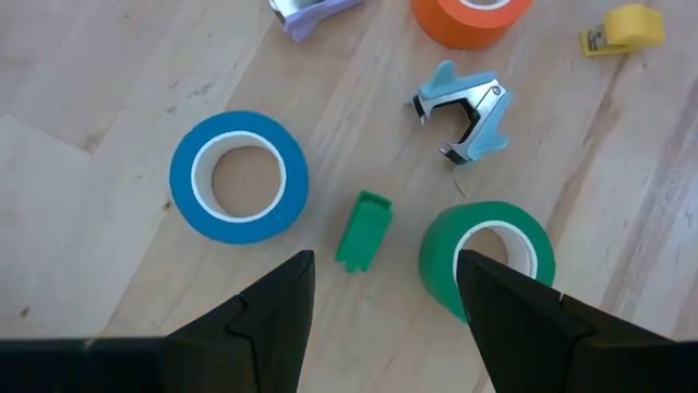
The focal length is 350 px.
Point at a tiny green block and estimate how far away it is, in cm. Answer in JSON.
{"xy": [363, 230], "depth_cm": 16.9}
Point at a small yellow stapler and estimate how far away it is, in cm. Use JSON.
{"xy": [620, 26], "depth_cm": 19.0}
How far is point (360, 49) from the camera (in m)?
0.196
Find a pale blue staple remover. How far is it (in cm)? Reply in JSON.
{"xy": [465, 107], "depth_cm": 18.6}
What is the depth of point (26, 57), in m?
0.179
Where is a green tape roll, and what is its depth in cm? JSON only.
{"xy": [441, 253], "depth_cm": 17.0}
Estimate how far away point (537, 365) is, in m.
0.067
